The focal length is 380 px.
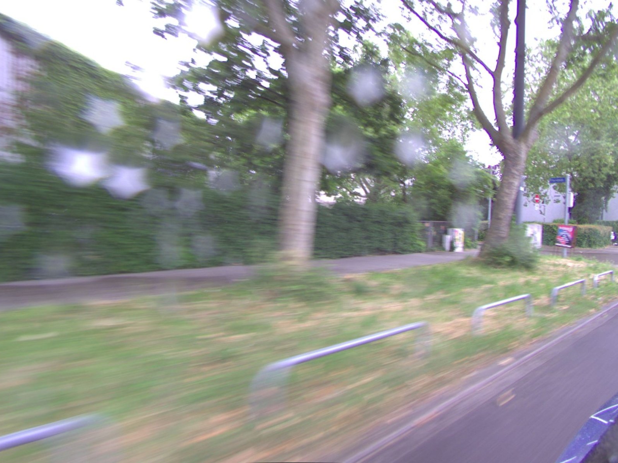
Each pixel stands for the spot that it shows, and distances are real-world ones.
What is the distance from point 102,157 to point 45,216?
2258 mm

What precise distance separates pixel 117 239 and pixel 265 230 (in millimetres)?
3926

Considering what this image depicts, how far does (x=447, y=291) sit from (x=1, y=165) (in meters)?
8.97

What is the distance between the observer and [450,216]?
17932 millimetres

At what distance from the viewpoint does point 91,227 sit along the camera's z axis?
306 inches

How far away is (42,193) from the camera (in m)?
7.04

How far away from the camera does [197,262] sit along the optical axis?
9229 millimetres

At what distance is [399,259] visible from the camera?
41.9 feet

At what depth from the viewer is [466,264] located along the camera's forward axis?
12.2 metres

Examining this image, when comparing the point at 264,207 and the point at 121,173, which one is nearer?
the point at 121,173

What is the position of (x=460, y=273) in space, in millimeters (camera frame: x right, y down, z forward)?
(3875, 1033, 9957)

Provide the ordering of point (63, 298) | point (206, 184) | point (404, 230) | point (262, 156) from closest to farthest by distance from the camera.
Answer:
point (63, 298)
point (206, 184)
point (262, 156)
point (404, 230)

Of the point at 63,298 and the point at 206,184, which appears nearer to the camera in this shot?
the point at 63,298

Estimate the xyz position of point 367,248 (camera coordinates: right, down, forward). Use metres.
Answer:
(2.06, 0.57, 13.70)

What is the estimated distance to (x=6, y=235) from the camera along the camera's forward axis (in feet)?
22.2

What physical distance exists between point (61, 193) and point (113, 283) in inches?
83.2

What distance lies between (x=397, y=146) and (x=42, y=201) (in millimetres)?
10209

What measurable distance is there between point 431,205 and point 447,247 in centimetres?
232

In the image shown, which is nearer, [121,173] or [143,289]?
[143,289]

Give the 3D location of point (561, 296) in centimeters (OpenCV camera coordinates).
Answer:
(513, 127, 799)

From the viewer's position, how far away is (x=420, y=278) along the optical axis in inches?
371

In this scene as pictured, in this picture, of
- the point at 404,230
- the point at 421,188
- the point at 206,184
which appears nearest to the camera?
the point at 206,184

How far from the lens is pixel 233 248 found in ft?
32.8
